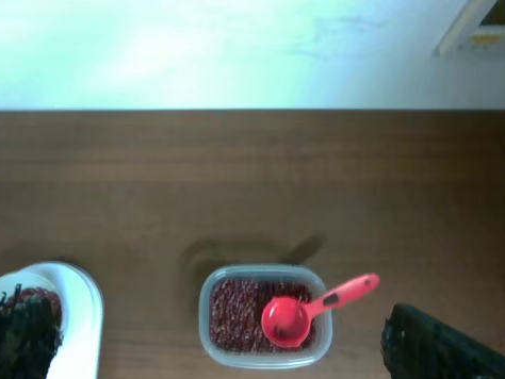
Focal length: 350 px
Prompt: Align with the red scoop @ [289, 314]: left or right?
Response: Right

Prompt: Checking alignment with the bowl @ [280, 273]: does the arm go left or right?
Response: Right

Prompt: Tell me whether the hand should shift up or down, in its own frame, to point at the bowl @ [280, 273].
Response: Down

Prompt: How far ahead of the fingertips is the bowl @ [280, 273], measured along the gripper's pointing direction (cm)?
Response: 29.5 centimeters

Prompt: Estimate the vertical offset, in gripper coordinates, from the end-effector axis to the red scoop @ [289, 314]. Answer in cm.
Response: Down 25.6 centimeters

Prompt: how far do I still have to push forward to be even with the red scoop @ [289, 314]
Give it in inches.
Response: 10.4 inches

